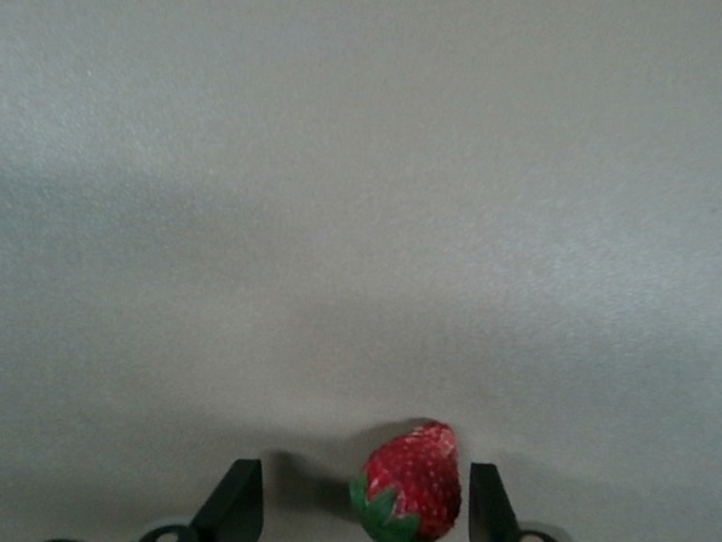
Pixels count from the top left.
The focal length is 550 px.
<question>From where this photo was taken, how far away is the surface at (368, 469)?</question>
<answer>It's 0.146 m away.</answer>
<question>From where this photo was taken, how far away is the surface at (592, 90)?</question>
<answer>It's 0.162 m away.</answer>
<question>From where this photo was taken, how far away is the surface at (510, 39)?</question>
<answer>It's 0.161 m away.</answer>
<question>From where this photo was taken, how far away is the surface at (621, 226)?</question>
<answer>It's 0.164 m away.</answer>
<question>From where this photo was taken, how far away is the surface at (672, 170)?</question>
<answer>It's 0.165 m away.</answer>
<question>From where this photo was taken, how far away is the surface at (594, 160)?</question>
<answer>It's 0.163 m away.</answer>
